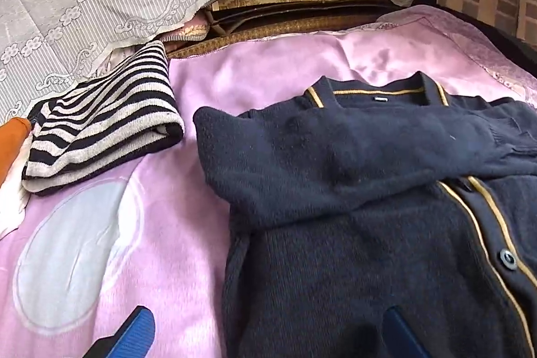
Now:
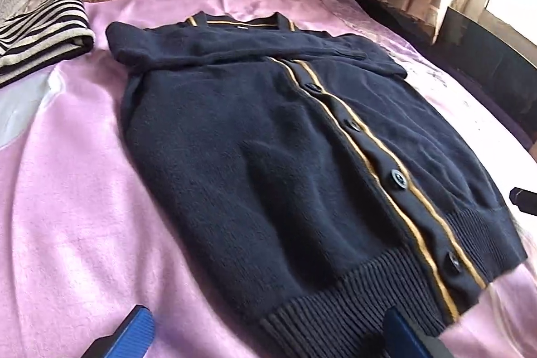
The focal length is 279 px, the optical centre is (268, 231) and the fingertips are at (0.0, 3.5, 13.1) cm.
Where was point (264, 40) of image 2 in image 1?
[429, 149]
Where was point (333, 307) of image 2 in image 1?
out of view
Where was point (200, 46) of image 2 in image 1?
[335, 158]
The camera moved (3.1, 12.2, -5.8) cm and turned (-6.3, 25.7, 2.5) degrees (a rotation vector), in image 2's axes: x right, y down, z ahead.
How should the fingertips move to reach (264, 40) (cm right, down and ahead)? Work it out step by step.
Same point in image 1: (429, 149)
Lens distortion: too large to triangulate
Depth ≈ 24.7 cm
Right of the camera ≈ -0.4 cm
Down from the camera ≈ -20.4 cm
Offset = (right, down, depth) - fingertips = (-0.4, -20.4, 24.7) - (0.0, 3.5, 13.1) = (-0.4, -23.9, 11.6) cm
Between the fingers? no
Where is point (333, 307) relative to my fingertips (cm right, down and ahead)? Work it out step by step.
Same point in image 1: out of view, so can't triangulate
Depth ≈ 11.8 cm
Right of the camera ≈ 2.9 cm
Down from the camera ≈ 3.3 cm
Offset = (right, down, depth) - fingertips = (2.9, 3.3, 11.8) - (0.0, 3.5, 13.1) = (2.9, -0.2, -1.3) cm
Between the fingers? maybe
